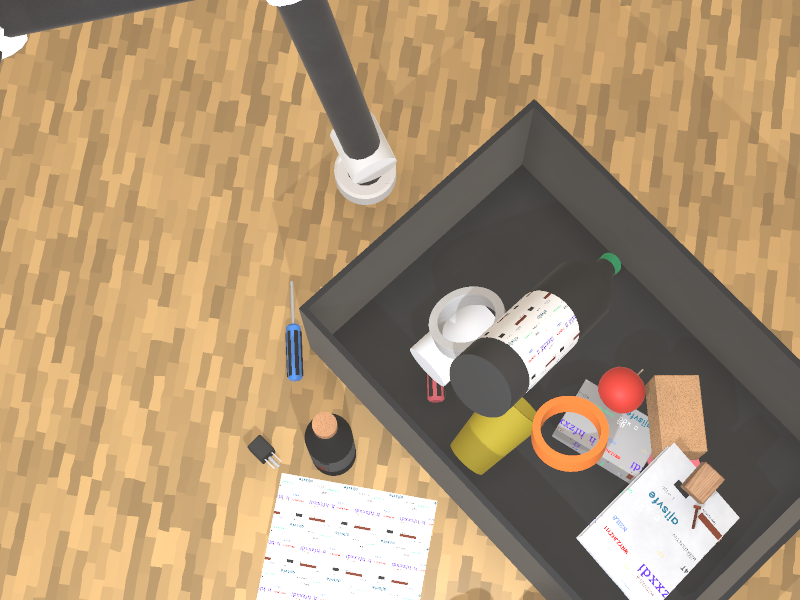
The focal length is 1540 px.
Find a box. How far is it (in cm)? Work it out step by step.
Pixel: (676, 414)
Edges: (671, 375), (679, 448)
Span in the image = sqrt((679 - 671)^2 + (448 - 375)^2) = 73 px
Real span ≈ 9.4 cm
Depth = focal length * real span / span in the image = 1540 * 9.4 / 73 = 198.3 cm
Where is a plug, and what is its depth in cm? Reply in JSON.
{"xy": [263, 451], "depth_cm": 202.0}
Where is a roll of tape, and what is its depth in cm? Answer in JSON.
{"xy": [454, 305], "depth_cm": 197.8}
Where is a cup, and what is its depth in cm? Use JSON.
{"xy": [493, 436], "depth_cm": 196.5}
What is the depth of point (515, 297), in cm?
210.6
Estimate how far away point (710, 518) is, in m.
1.90
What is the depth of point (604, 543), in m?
1.84
